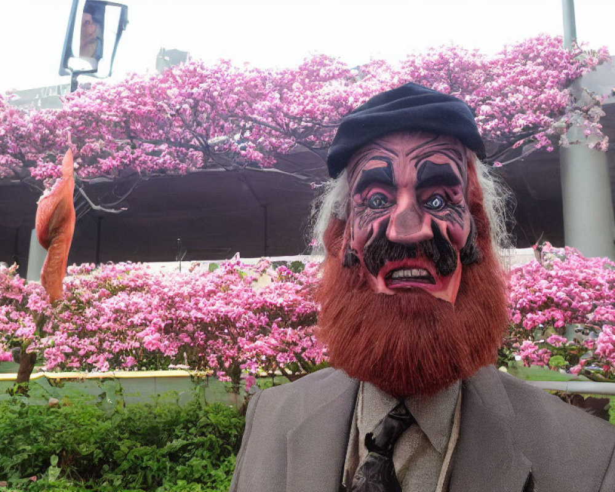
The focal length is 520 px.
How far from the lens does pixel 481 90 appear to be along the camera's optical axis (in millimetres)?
4051

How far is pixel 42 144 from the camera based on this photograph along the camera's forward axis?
16.2 feet

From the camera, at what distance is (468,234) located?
1154 millimetres

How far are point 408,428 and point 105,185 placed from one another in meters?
4.75

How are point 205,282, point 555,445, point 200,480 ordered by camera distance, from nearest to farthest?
point 555,445
point 200,480
point 205,282

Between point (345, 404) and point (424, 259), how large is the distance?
0.37 meters

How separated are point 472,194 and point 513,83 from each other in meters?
3.22

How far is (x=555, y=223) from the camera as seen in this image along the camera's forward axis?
415 centimetres

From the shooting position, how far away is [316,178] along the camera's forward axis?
438 cm

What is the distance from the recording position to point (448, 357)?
106 centimetres

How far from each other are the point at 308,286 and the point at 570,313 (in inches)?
63.0

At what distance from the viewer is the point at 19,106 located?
5.31 meters

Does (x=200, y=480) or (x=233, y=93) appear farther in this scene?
(x=233, y=93)

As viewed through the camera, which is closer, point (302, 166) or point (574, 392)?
point (574, 392)

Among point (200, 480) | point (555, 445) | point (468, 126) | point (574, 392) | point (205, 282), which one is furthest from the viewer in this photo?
point (205, 282)

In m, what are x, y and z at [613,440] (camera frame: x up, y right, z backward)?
(-0.38, 0.60, -1.01)

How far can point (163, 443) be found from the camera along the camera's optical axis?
327cm

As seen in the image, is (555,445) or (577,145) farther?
(577,145)

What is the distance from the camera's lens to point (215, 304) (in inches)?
139

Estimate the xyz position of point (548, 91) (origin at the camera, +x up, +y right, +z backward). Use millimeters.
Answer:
(1154, 1808, -3879)

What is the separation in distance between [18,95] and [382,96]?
17.5 ft

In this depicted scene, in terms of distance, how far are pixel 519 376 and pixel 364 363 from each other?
2266 mm

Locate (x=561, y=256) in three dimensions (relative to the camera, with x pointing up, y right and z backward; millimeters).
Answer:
(-76, 1785, -3635)
